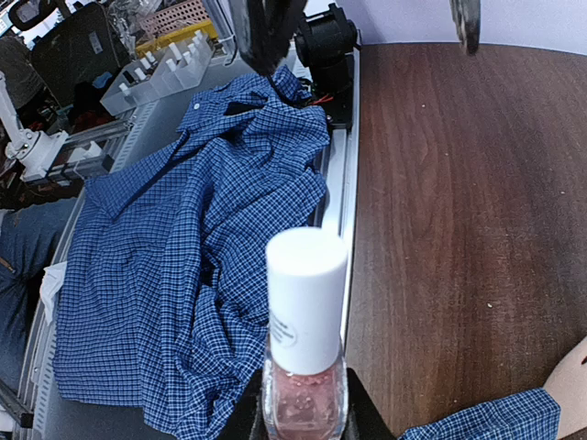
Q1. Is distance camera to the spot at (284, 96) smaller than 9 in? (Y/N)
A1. N

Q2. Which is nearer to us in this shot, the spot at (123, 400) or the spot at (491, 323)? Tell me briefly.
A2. The spot at (491, 323), by the look of it.

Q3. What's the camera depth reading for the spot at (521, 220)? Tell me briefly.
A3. Somewhere near 12.3 in.

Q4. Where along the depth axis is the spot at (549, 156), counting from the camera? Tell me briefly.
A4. It's roughly 13.3 in from the lens.

